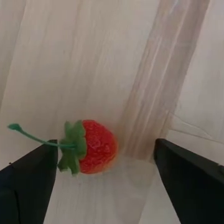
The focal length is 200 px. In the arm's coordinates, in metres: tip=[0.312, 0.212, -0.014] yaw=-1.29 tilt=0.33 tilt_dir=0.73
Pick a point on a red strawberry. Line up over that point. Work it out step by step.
Red strawberry: at (95, 147)
Going straight down, the gripper lands at: (106, 148)
Error right in the image ≈ -0.004 m
Error up in the image ≈ 0.003 m
Image right, in the arm's axes = (cos(yaw), sin(yaw)) = (cos(-1.29), sin(-1.29)) = (0.277, -0.961)
Image up, in the arm's axes = (-sin(yaw), cos(yaw)) = (0.961, 0.277)
Move = error right × image right + error up × image up = -0.004 × (0.277, -0.961) + 0.003 × (0.961, 0.277) = (0.002, 0.005) m
New position = tip + move = (0.312, 0.212) + (0.002, 0.005) = (0.314, 0.217) m
Length of the move = √(0.002² + 0.005²) = 0.005 m
Lined up before moving (within 0.02 m)? 0.005 < 0.02, so yes
